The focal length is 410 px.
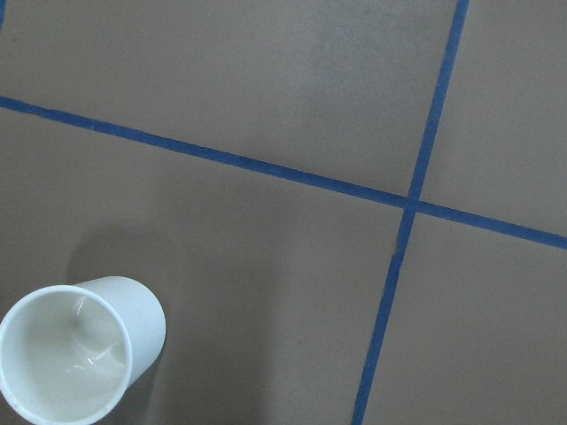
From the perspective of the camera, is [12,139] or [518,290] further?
[12,139]

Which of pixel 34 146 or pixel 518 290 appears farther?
pixel 34 146

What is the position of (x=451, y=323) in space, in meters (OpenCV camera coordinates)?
(0.140, 0.094, 0.344)

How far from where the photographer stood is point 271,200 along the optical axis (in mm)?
354

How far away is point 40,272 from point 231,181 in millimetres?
188

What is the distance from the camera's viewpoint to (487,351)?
34.2 cm

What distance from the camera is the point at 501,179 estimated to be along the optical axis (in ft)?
1.133

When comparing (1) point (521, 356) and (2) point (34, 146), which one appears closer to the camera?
(1) point (521, 356)

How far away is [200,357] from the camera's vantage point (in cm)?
35.3

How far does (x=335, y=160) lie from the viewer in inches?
13.87

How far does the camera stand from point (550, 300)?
1.118 ft

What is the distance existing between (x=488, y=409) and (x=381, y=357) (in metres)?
0.098

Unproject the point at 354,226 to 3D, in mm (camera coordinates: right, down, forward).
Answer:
(60, 13, 350)

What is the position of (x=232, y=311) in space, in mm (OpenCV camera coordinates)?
(-45, 86, 353)

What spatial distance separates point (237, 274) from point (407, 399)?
0.177 metres

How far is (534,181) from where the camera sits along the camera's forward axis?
0.344 m

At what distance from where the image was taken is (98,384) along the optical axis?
1.057 feet

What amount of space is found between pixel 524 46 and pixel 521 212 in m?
0.141

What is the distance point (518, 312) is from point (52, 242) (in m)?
0.405

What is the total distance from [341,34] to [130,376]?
1.044 ft

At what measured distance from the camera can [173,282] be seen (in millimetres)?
356
